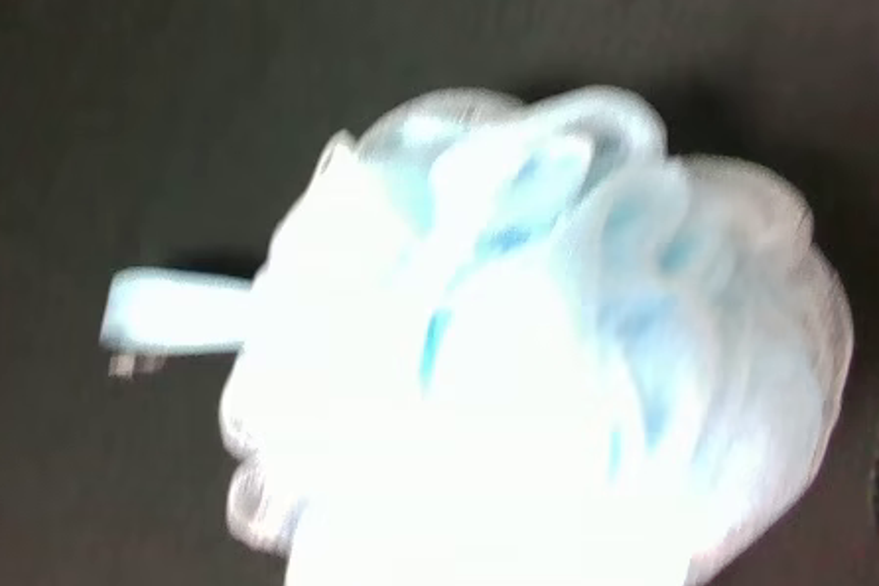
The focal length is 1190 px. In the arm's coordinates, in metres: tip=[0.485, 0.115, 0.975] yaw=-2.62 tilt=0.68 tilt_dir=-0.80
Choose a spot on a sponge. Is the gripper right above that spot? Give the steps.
Sponge: at (548, 346)
Going straight down, the gripper lands at: (482, 450)
Error right in the picture ≈ 0.015 m
Error up in the picture ≈ 0.022 m
Picture right, in the arm's axes = (cos(yaw), sin(yaw)) = (cos(-2.62), sin(-2.62)) = (-0.867, -0.498)
Picture up, in the arm's axes = (-sin(yaw), cos(yaw)) = (0.498, -0.867)
Move = error right × picture right + error up × picture up = 0.015 × (-0.867, -0.498) + 0.022 × (0.498, -0.867) = (-0.002, -0.027) m
New position = tip + move = (0.485, 0.115) + (-0.002, -0.027) = (0.483, 0.088) m
Distance to move = √((-0.002)² + (-0.027)²) = 0.027 m
Lined up (within 0.02 m)? 0.027 ≥ 0.02, so no
